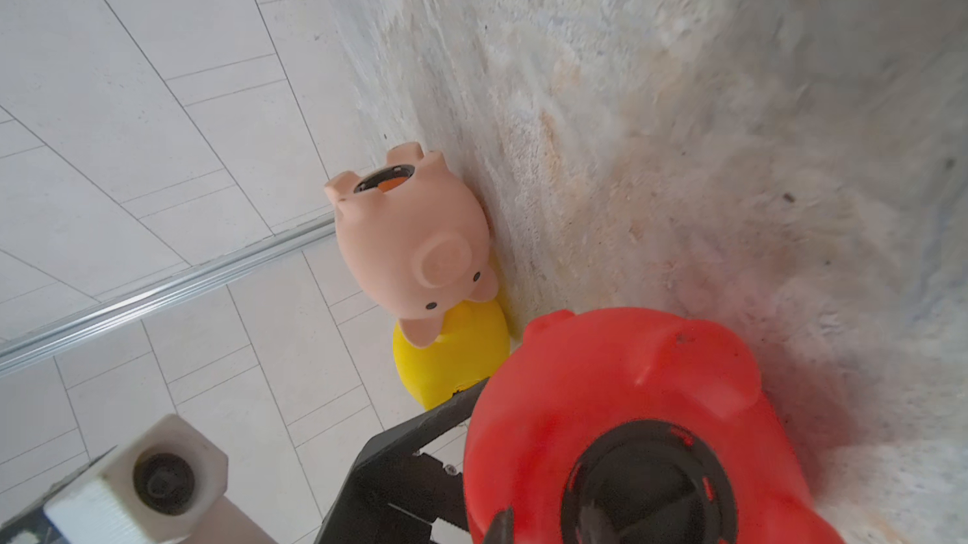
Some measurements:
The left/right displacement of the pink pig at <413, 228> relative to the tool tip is 0.087 meters to the left.
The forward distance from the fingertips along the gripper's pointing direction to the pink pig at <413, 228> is 0.197 meters.
